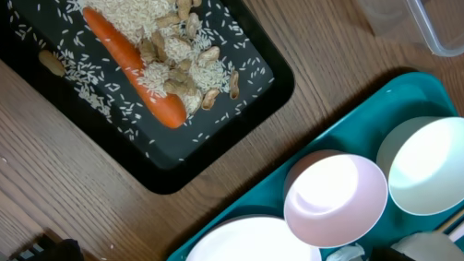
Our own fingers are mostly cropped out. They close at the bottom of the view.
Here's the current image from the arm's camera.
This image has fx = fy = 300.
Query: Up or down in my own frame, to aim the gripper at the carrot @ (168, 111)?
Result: The gripper should go down.
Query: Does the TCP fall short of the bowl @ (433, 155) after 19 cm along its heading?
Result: Yes.
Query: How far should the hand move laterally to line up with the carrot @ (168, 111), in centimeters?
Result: 5.6 cm left, more or less.
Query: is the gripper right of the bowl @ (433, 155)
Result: No.
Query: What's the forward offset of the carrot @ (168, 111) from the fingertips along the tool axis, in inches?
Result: 8.2 in or so.
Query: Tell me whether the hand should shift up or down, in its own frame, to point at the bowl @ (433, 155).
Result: It's down.
